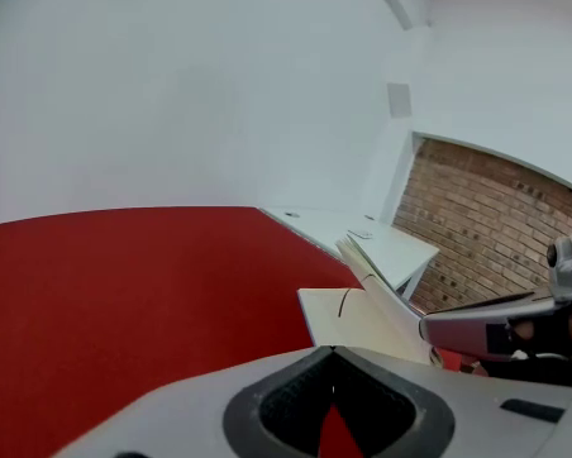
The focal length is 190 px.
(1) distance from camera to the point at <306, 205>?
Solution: 37.3 inches
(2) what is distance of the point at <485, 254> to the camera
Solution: 30.5 inches
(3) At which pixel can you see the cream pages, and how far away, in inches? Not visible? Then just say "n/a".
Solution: <362, 318>, 10.5 inches
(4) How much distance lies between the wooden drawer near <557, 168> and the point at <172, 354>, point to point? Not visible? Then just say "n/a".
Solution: n/a
